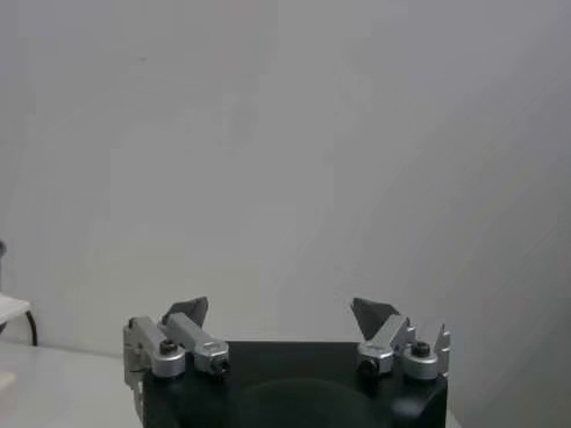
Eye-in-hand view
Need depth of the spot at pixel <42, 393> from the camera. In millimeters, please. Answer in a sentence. From the lens, the spot at pixel <42, 393> is about 482 millimeters away.
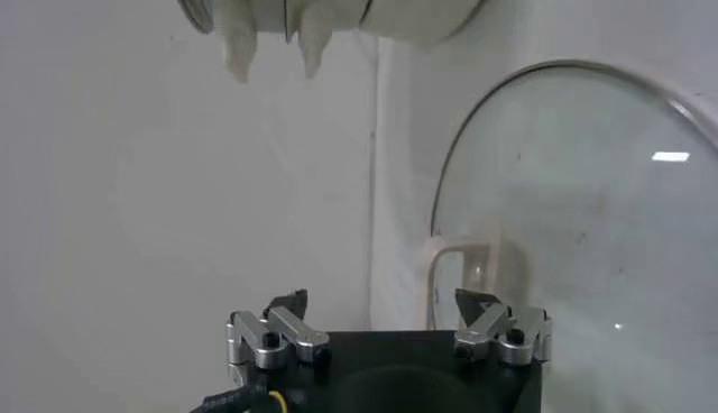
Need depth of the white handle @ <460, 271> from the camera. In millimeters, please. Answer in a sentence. From the lens, the white handle @ <460, 271> is about 326 millimeters away.
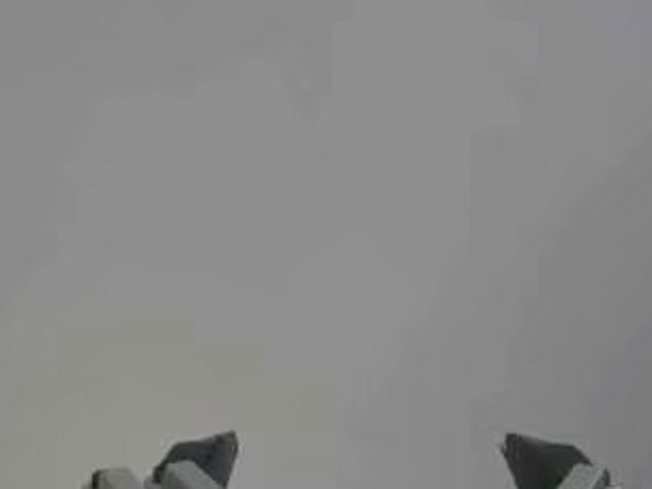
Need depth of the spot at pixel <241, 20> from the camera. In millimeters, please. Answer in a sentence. From the lens, the spot at pixel <241, 20> is about 571 millimeters away.
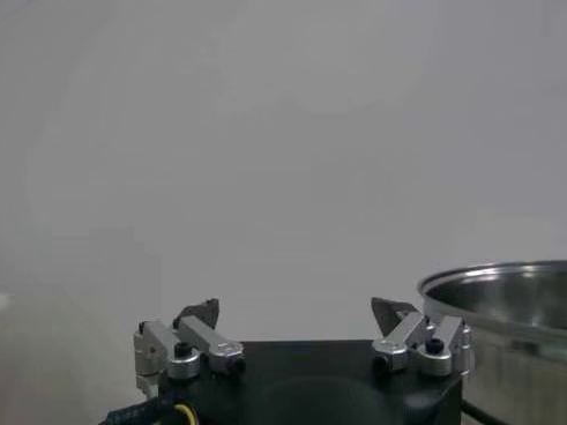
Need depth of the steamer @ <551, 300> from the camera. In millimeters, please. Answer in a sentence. From the lens, the steamer @ <551, 300> is about 422 millimeters away.
